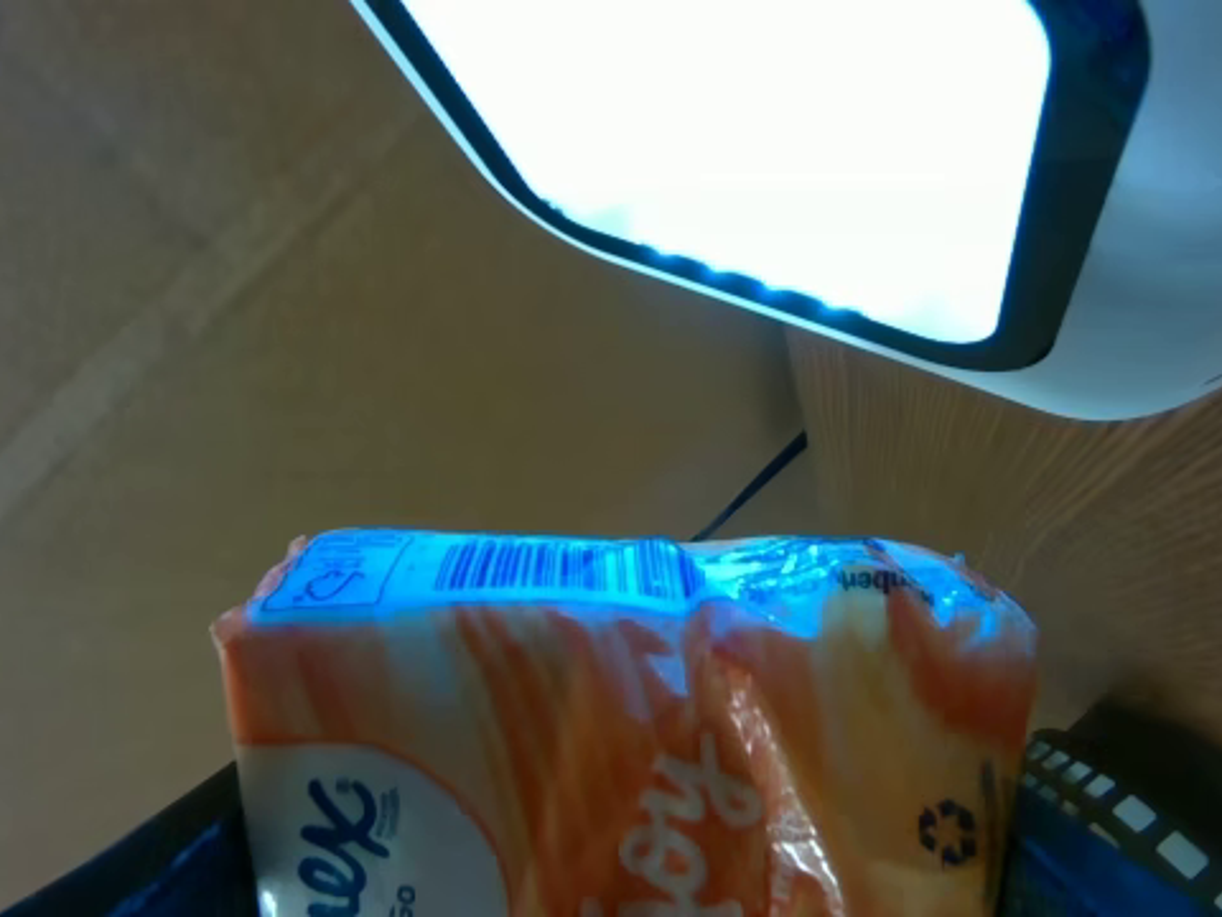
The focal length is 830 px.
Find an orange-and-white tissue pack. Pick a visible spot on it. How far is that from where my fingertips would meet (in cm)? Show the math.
Where the fingertips would meet: at (609, 758), depth: about 9.5 cm
Orange-and-white tissue pack: at (576, 727), depth: about 6.7 cm
Forward = object depth - fingertip depth = 6.7 - 9.5 = -2.8 cm
Right of the fingertips: about -0.3 cm
Down from the fingertips: about -1.3 cm
Total distance = sqrt(forward^2 + right^2 + down^2) = sqrt((-2.8)^2 + (-0.3)^2 + (-1.3)^2) = 3.1 cm
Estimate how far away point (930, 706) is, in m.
0.067
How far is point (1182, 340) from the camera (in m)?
0.091
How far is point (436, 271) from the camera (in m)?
0.257
